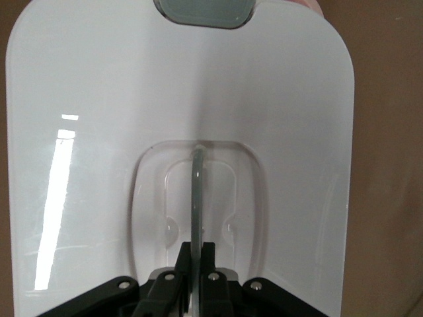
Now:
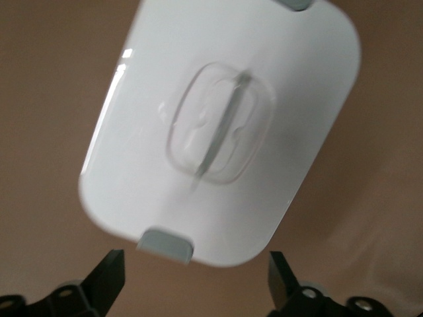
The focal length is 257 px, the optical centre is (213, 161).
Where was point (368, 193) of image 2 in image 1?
[387, 128]
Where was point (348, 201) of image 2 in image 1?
[372, 143]
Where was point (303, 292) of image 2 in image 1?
on the gripper
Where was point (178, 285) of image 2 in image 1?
hidden
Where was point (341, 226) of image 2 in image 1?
[376, 169]
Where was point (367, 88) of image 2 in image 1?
[342, 36]
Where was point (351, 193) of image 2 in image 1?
[371, 134]
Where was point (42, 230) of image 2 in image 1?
hidden
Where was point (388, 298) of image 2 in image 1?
out of view
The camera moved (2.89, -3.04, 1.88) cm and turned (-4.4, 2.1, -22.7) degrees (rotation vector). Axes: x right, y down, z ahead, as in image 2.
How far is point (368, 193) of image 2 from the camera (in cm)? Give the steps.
In image 1: (387, 128)
Lens distortion: small
With the camera's turn undone = (387, 128) rotated by (4.4, -2.1, 22.7) degrees = (377, 176)
Disparity in y = 176 − 193 = -17 px
Pixels from centre = 176 − 161 = 15 px
Depth = (focal length × move down − pixels from centre × move ahead) ÷ disparity = (257 × (-3.04) − 15 × 1.88) ÷ (-17) = (-781.28 − 28.2) ÷ (-17) = -809.48 ÷ (-17) = 47.6 cm
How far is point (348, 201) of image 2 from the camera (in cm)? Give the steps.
In image 1: (372, 143)
Lens distortion: small
With the camera's turn undone = (372, 143) rotated by (4.4, -2.1, 22.7) degrees = (358, 184)
Disparity in y = 184 − 201 = -17 px
Pixels from centre = 184 − 161 = 23 px
Depth = (focal length × move down − pixels from centre × move ahead) ÷ disparity = (257 × (-3.04) − 23 × 1.88) ÷ (-17) = (-781.28 − 43.24) ÷ (-17) = -824.52 ÷ (-17) = 48.5 cm
